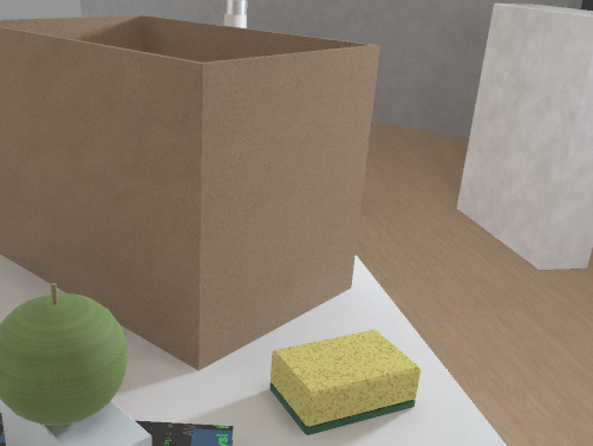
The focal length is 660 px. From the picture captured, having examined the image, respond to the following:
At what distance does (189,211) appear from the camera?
1.452 ft

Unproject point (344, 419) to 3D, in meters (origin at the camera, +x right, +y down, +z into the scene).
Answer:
(0.031, 0.129, 0.433)

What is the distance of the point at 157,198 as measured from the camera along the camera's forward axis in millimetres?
461

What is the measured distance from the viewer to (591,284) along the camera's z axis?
2228 millimetres

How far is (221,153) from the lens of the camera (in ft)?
1.43

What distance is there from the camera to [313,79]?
0.49m

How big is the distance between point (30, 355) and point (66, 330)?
19 mm

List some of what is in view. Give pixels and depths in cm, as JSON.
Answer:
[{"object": "sponge", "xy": [343, 380], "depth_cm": 42.7}]

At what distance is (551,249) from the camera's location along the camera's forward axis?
89.66 inches

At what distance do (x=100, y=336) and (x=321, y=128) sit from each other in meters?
0.27

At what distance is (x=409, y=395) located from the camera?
45.3 centimetres

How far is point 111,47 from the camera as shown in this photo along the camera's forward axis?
1.484 ft

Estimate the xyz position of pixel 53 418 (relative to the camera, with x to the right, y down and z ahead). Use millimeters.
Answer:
(-113, 90, 295)
